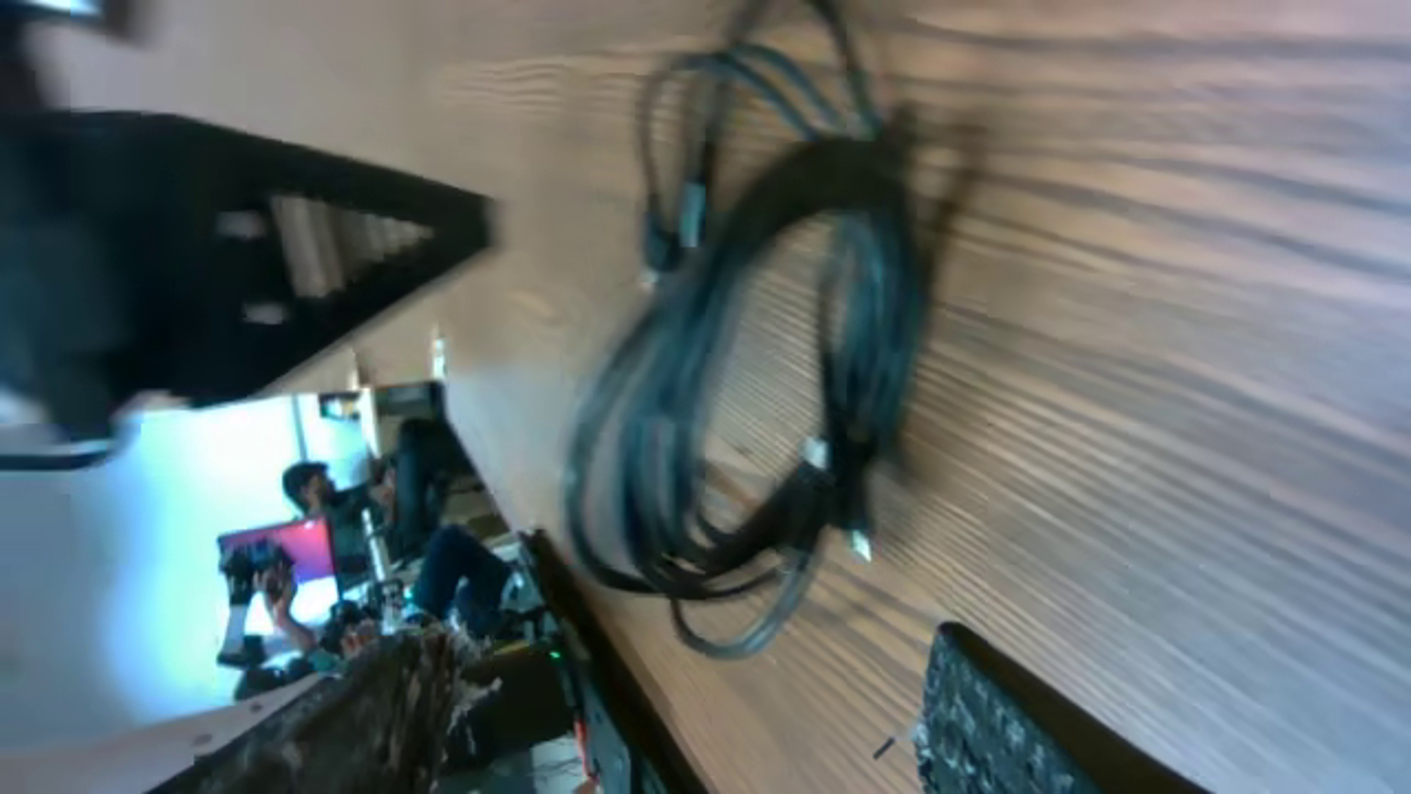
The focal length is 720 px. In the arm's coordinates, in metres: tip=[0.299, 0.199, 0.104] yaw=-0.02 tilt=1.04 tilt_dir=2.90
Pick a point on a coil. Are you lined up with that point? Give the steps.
Coil: at (770, 378)
Spot straight below the gripper: (1160, 493)
Error right in the image ≈ -0.145 m
Error up in the image ≈ -0.003 m
Image right, in the arm's axes = (cos(yaw), sin(yaw)) = (cos(-0.02), sin(-0.02)) = (1.000, -0.020)
Image up, in the arm's axes = (-sin(yaw), cos(yaw)) = (0.020, 1.000)
Move = error right × image right + error up × image up = -0.145 × (1.000, -0.020) + (-0.003) × (0.020, 1.000) = (-0.145, 0.000) m
New position = tip + move = (0.299, 0.199) + (-0.145, 0.000) = (0.154, 0.199) m
Distance to move = √((-0.145)² + 0.000²) = 0.145 m
Lined up (within 0.02 m)? 0.145 ≥ 0.02, so no
